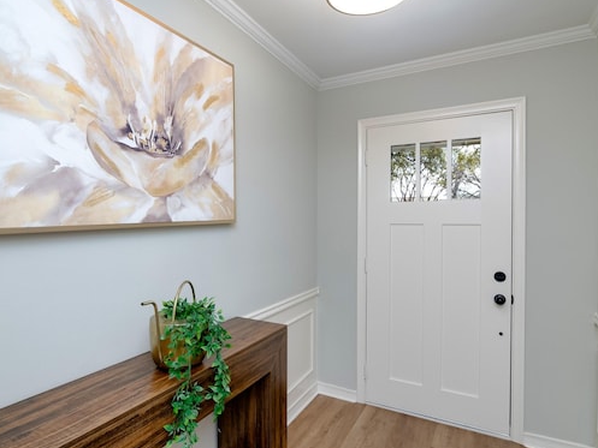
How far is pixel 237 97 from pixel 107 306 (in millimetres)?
1264

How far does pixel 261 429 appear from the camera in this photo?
66.4 inches

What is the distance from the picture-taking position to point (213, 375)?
1.25 m

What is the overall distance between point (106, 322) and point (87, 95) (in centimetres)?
79

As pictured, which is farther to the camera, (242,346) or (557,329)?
(557,329)

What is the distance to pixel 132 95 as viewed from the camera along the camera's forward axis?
50.9 inches

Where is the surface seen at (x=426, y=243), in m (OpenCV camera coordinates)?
(0.90, 0.14, 2.51)

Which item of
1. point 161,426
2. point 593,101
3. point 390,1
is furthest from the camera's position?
point 593,101

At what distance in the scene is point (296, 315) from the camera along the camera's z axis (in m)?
2.54

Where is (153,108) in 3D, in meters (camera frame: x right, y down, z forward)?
(-0.58, -0.46, 1.38)

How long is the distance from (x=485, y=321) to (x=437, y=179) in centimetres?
100

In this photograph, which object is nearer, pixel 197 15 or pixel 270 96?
pixel 197 15

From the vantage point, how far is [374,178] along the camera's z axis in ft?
8.78

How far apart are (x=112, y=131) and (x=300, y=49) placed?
152cm

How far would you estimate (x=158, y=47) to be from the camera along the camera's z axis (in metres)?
1.40

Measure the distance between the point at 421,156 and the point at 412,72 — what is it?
61 cm

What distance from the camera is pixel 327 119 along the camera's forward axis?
2.84m

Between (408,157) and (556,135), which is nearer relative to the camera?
(556,135)

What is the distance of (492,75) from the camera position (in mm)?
2320

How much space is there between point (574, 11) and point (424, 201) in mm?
1284

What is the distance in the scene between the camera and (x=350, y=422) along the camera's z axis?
247cm

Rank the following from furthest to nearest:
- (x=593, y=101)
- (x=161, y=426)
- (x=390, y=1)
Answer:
(x=593, y=101) > (x=390, y=1) > (x=161, y=426)

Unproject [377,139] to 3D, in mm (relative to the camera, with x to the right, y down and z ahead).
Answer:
(587, -636, 2670)
